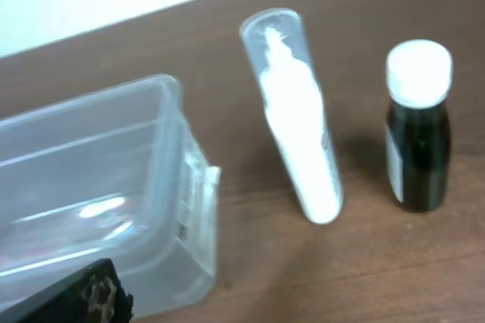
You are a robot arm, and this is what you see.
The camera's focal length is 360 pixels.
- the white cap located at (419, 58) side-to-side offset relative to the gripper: right 63 mm
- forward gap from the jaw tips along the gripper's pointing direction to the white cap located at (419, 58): 112 mm
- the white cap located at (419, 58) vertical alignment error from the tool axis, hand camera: up 35 mm
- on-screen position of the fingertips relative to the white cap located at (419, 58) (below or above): below
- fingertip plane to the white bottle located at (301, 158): 116 mm
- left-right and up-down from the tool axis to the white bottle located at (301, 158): right 5 mm / down 23 mm
